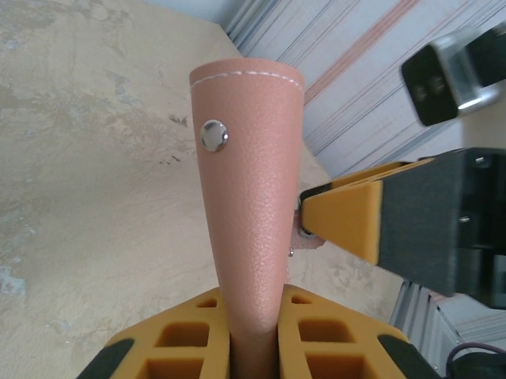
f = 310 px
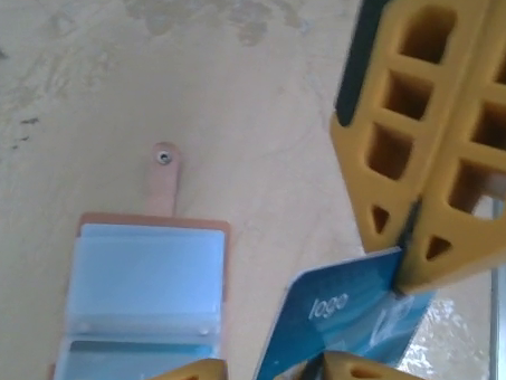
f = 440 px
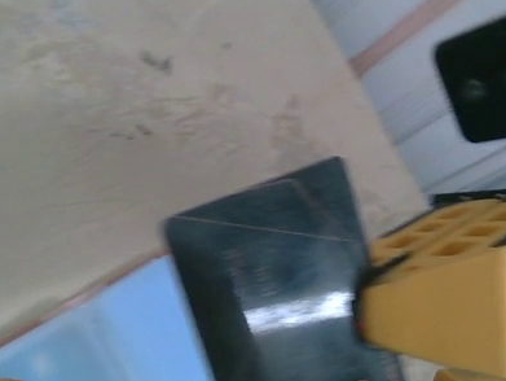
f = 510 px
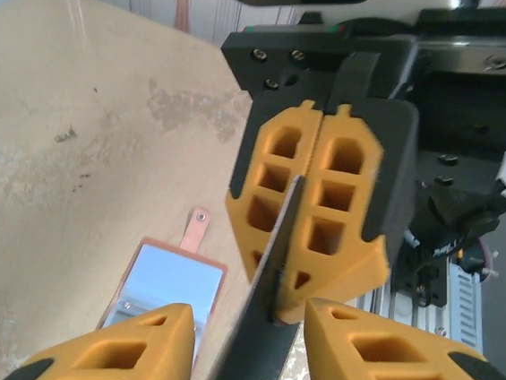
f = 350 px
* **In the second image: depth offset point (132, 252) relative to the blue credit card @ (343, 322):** 21.0 cm
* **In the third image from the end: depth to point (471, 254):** 8.5 cm
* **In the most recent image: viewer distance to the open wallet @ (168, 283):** 38.1 cm
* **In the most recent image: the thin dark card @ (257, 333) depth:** 10.2 cm
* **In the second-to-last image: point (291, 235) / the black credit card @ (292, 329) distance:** 2.4 cm
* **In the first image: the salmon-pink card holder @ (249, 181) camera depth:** 6.2 cm
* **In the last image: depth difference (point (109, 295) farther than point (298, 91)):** 25.0 cm
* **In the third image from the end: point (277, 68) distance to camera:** 39.9 cm
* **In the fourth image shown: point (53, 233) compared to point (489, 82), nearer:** Point (489, 82)
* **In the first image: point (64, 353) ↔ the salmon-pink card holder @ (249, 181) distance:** 23.2 cm
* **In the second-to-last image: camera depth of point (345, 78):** 62.9 cm
